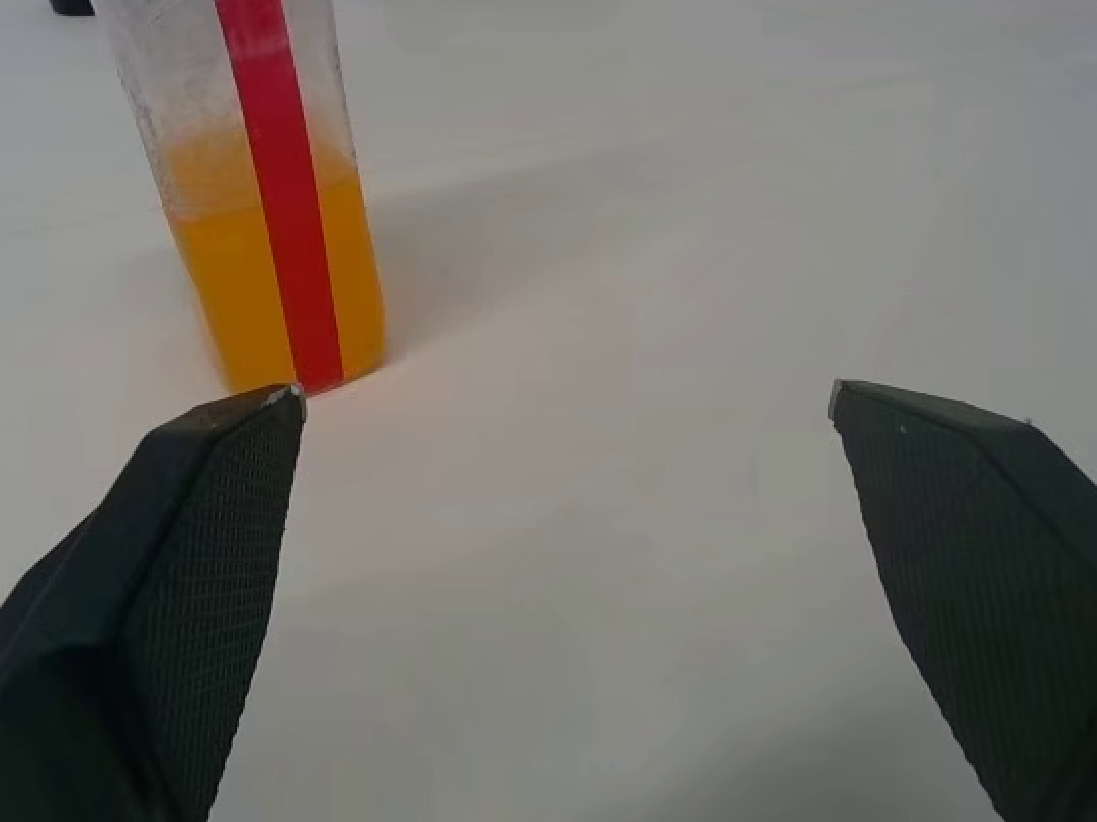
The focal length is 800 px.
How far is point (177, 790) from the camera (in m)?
0.07
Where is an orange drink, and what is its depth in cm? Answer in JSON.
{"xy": [272, 266], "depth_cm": 18.9}
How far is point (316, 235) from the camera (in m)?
0.19
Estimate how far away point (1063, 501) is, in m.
0.07
